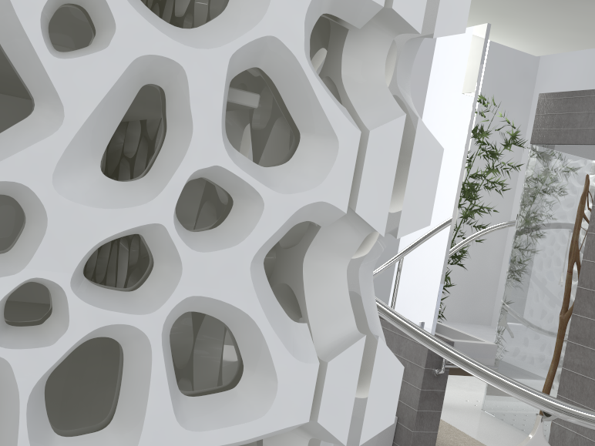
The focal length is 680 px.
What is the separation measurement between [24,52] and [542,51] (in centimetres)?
851

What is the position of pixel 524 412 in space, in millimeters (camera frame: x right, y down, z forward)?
(1865, 1557, 5678)

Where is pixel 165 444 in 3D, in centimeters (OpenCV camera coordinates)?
(-15, 25, 79)

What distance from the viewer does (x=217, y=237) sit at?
0.82m

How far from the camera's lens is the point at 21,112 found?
1.54 m

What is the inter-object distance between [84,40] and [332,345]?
3.44ft

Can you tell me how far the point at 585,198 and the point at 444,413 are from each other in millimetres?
2133

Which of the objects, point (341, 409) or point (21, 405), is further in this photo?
point (341, 409)

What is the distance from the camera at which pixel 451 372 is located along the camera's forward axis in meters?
8.44

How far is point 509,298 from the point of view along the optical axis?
5.99 meters

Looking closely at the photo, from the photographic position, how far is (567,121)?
569 centimetres

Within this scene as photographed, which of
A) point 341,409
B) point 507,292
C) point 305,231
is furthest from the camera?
point 507,292

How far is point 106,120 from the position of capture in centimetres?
75

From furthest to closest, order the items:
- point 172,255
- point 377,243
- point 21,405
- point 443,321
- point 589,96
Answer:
point 443,321, point 589,96, point 377,243, point 172,255, point 21,405

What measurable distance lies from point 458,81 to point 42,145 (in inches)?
159

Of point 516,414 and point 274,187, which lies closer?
point 274,187

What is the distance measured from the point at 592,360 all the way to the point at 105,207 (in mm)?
3007

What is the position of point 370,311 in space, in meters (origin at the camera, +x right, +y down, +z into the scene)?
(0.10, 0.12, 0.97)

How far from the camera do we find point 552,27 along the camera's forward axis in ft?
24.0

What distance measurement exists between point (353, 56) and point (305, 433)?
0.54 m

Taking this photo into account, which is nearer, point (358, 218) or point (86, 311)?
point (86, 311)

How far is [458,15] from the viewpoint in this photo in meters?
0.91

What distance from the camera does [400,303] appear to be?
182 inches
